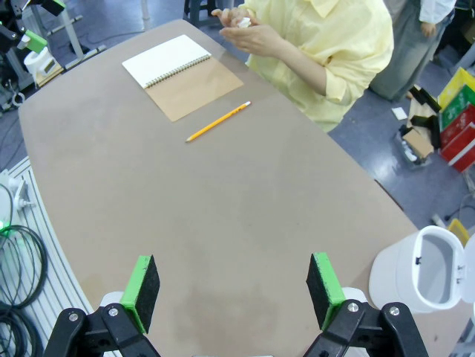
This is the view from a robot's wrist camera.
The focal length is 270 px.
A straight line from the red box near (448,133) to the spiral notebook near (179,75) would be 212.8 centimetres long.
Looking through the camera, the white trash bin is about 40.6 centimetres away.
